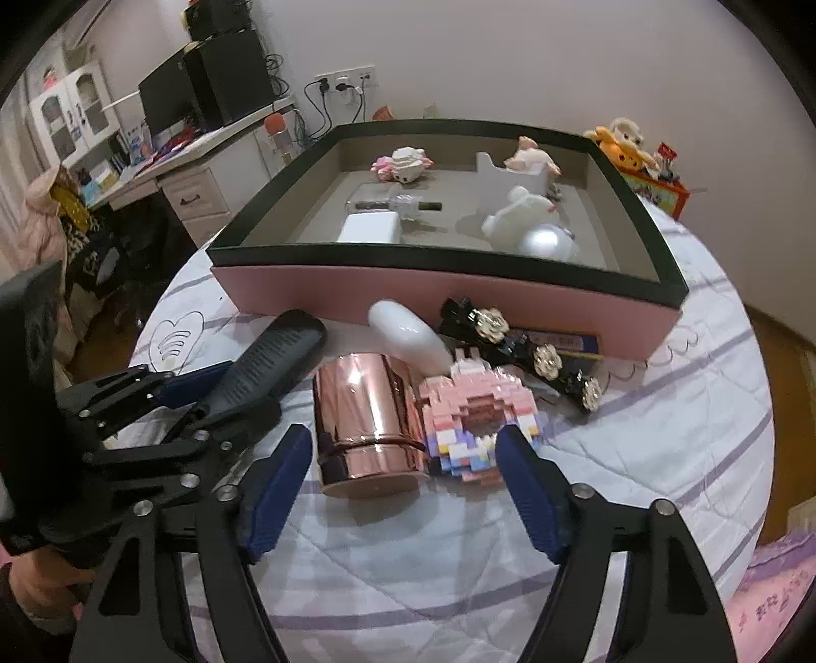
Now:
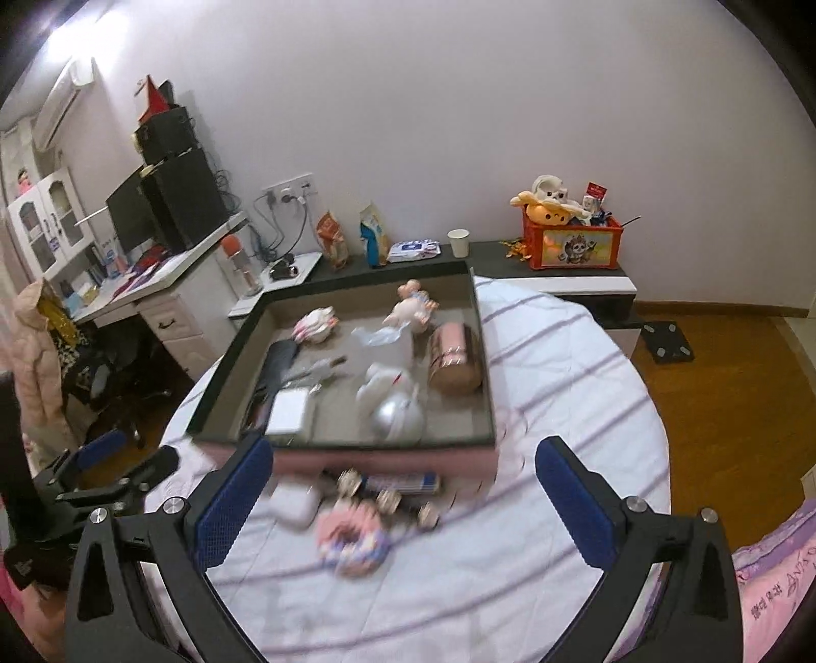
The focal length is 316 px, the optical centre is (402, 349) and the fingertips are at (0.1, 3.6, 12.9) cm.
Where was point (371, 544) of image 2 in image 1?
[529, 427]
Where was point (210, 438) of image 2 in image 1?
[250, 259]
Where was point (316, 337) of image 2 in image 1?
[405, 174]
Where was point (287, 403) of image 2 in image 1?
[366, 224]
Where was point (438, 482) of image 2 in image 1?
[597, 352]
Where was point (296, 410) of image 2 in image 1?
[382, 231]
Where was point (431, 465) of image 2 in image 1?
[592, 324]
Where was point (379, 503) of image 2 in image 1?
[536, 360]
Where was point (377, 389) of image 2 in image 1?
[526, 211]
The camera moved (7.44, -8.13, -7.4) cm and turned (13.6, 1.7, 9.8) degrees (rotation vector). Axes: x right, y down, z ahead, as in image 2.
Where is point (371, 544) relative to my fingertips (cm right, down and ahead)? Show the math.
Same point in image 1: (529, 427)
Lens distortion: large, but it mostly cancels out here
Corrected for the turn = (529, 427) rotated by (-13.6, -1.7, -9.8) degrees = (547, 486)
Disparity in x = 547 - 371 = 176 px
Pixels from centre = 547 - 402 = 145 px
Depth = (focal length * move right - pixels from centre * move ahead) / disparity = (316 * 7.44 - 145 * (-7.4)) / 176 = (2351.04 - (-1073)) / 176 = 3424.04 / 176 = 19.5 cm
Right of the camera ≈ -2.2 cm
Down from the camera ≈ 14.1 cm
Offset = (right, down, depth) - fingertips = (-2.2, 14.1, 19.5) - (0.1, 3.6, 12.9) = (-2.3, 10.5, 6.6) cm
Between the fingers? no
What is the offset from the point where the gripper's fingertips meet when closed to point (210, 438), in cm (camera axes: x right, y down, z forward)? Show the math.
Same point in image 1: (250, 259)
Lens distortion: too large to triangulate
Depth by eye ≈ 23.6 cm
Right of the camera ≈ -17.1 cm
Down from the camera ≈ 8.0 cm
Offset = (right, down, depth) - fingertips = (-17.1, 8.0, 23.6) - (0.1, 3.6, 12.9) = (-17.2, 4.4, 10.7) cm
Between the fingers? no
